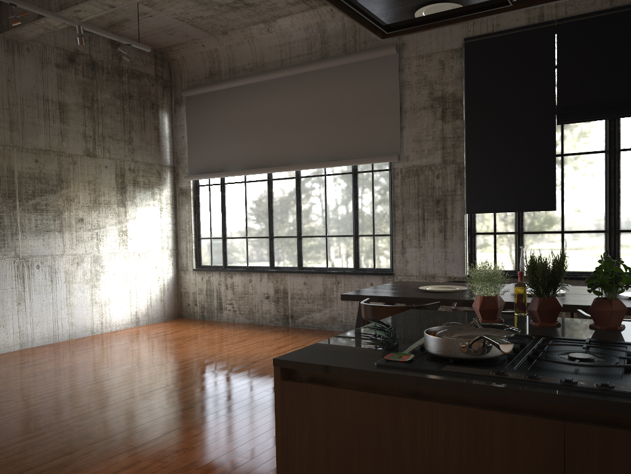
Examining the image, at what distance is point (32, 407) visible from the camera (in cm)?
542

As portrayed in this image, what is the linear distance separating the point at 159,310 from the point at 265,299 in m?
2.24

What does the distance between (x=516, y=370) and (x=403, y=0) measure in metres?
1.37

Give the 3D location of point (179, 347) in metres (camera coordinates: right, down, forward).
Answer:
(-2.04, 1.38, 8.18)

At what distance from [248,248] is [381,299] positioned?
500 centimetres

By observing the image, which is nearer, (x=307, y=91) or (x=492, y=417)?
(x=492, y=417)

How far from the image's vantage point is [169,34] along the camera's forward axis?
981cm

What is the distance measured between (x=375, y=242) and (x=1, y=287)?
5.68 m

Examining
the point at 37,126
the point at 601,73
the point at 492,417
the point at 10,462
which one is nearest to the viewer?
the point at 492,417

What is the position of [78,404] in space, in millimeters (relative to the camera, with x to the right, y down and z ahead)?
(-2381, 1504, 5488)

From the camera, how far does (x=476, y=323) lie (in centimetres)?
177

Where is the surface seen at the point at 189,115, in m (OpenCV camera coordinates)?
(-2.45, -2.70, 10.63)

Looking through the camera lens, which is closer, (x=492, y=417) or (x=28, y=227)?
(x=492, y=417)

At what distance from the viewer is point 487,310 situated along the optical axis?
2.40 m

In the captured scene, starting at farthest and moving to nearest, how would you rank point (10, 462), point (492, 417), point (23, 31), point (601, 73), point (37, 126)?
point (37, 126) > point (23, 31) > point (601, 73) > point (10, 462) > point (492, 417)

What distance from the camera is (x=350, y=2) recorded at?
2.01 m

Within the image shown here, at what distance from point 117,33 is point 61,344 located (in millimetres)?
5451

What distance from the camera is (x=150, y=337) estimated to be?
898cm

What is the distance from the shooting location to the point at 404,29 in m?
2.33

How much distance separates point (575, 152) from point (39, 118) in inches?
311

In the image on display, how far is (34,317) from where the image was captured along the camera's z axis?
8447mm

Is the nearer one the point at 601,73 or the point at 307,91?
the point at 601,73

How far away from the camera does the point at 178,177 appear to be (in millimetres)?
10931
